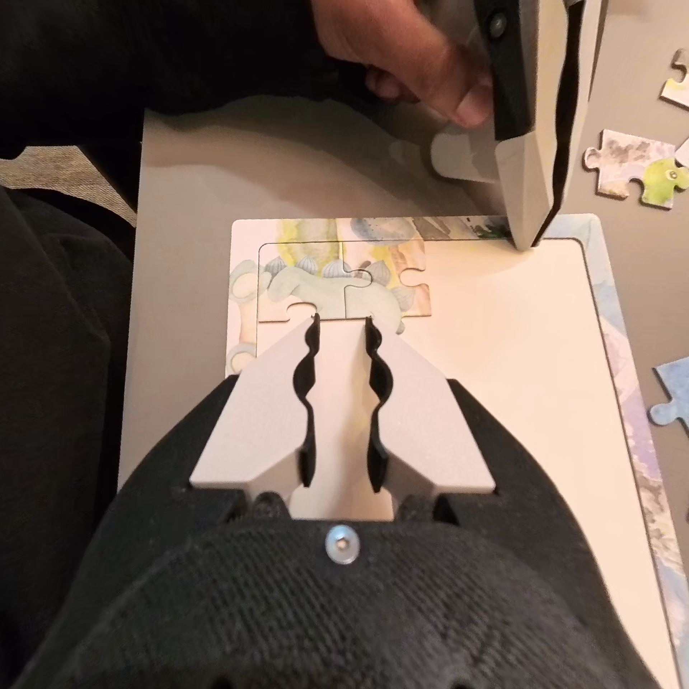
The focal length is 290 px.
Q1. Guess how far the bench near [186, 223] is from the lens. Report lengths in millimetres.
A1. 167 millimetres.

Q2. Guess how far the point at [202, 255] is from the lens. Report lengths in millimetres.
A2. 163 millimetres.

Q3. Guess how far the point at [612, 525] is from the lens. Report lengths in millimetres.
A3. 139 millimetres.

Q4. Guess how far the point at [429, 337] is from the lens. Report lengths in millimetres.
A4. 156 millimetres.

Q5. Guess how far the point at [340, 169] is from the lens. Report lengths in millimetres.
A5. 176 millimetres.

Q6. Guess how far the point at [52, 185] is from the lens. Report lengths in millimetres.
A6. 929 millimetres.

